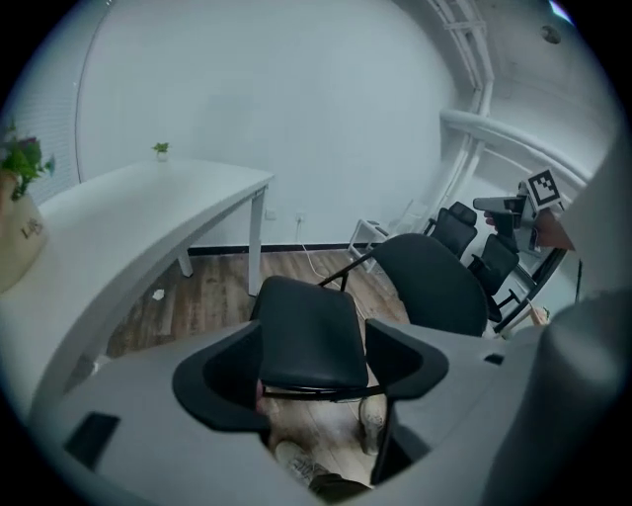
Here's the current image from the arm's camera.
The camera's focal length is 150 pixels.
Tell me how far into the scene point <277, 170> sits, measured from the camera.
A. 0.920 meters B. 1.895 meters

A

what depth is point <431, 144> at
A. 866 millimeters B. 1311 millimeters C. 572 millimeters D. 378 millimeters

B

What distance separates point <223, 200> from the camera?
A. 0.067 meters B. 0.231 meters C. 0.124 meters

B

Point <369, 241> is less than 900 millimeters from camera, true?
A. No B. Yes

A

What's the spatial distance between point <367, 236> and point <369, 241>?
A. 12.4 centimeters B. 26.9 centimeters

A

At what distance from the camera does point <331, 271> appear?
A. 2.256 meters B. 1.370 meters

B

